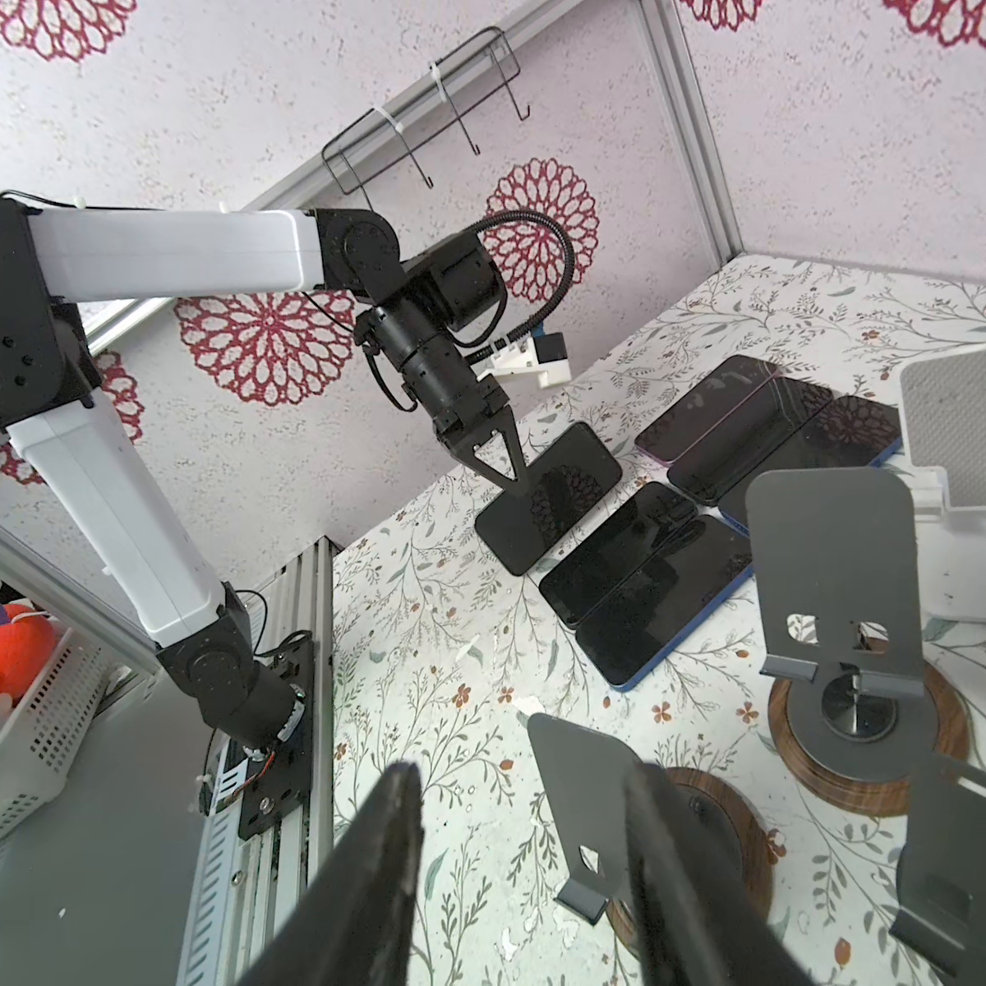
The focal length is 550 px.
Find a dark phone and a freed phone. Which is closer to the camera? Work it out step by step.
Dark phone: at (739, 375), depth ≈ 56.5 cm
Freed phone: at (778, 408), depth ≈ 50.2 cm
Depths: 50.2 < 56.5
Answer: freed phone
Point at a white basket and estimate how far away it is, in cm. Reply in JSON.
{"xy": [11, 782], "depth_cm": 65.3}
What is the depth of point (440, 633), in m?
0.537
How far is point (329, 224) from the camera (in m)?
0.432
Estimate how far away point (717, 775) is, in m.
0.324
